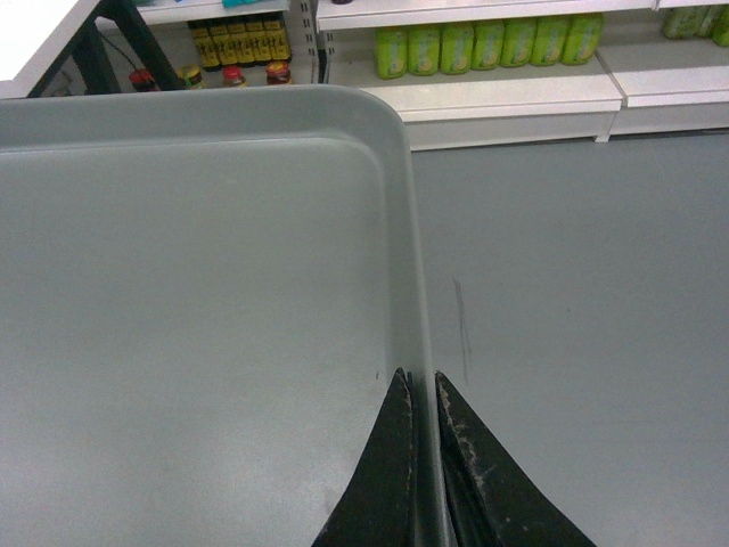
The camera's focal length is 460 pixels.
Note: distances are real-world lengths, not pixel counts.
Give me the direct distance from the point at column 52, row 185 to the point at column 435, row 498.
roughly 16.0 centimeters
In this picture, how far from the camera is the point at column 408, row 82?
roughly 147.0 centimeters
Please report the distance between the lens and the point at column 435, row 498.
roughly 8.5 centimeters
